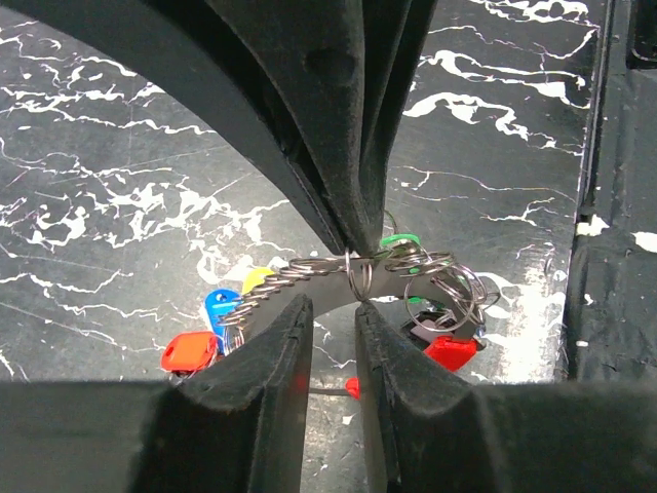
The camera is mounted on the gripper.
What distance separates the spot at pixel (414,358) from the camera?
8.8 centimeters
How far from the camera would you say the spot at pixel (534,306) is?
24.0 centimeters
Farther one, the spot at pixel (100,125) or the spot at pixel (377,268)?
the spot at pixel (100,125)
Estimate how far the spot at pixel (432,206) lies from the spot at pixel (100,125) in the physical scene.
26.2 centimeters
